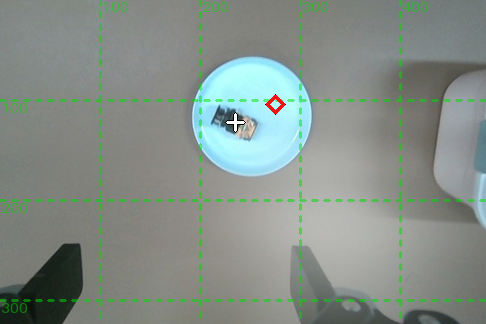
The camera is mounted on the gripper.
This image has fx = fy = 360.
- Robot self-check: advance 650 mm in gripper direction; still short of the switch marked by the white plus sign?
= no
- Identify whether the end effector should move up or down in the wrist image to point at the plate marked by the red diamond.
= up
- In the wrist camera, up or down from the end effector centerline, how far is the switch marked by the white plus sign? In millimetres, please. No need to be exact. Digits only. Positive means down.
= -41
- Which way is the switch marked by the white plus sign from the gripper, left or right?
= right
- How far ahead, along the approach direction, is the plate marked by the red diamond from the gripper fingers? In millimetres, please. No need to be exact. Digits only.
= 409
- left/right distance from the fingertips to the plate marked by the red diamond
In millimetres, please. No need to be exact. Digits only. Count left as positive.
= -116
